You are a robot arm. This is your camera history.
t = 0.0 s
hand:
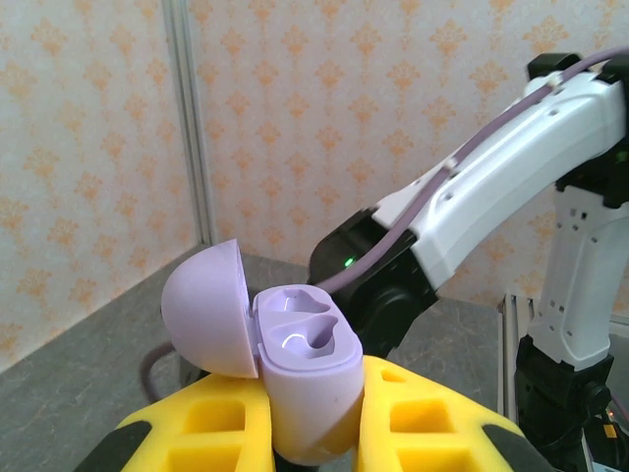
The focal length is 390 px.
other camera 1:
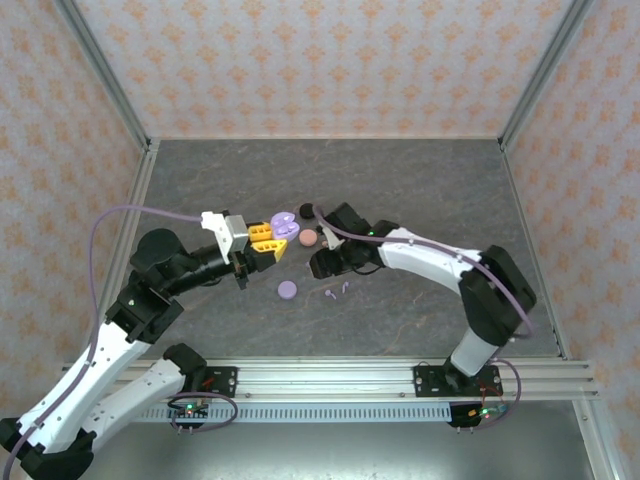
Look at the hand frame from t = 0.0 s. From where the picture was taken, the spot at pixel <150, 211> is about 86 centimetres away.
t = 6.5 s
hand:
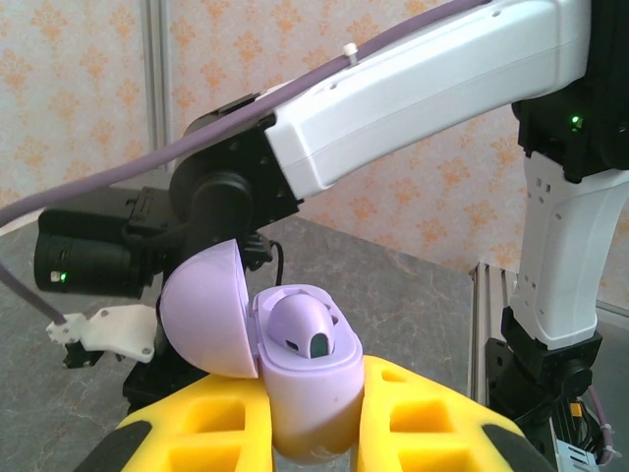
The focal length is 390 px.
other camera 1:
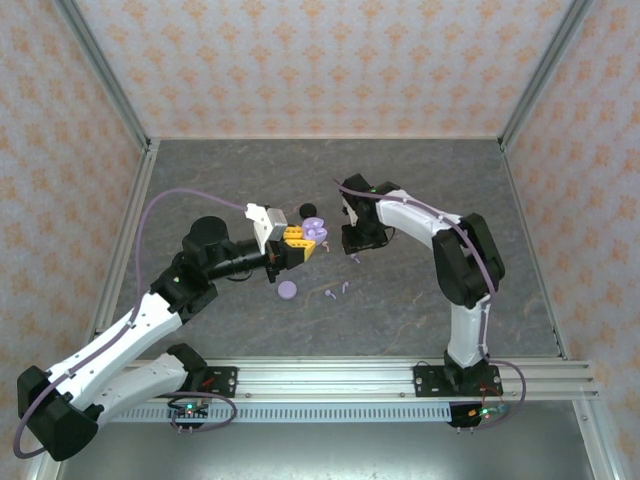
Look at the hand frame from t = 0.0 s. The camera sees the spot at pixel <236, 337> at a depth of 7 centimetres.
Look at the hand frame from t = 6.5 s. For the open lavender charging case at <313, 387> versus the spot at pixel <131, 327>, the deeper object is the spot at pixel <131, 327>.
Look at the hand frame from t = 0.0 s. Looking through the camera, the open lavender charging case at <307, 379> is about 7 centimetres away.
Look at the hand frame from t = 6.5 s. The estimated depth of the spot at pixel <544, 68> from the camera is 21 centimetres.
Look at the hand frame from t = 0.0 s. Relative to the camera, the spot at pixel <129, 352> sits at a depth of 63 centimetres.
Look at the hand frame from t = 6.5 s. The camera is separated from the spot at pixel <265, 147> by 20 centimetres.
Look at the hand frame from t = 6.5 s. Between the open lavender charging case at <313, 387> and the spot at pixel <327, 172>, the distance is 16 centimetres.
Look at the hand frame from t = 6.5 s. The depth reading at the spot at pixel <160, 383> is 28 centimetres.
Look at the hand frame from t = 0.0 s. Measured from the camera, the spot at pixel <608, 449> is 47 centimetres away.
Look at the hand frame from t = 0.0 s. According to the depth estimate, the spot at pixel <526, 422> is 48 centimetres from the camera.
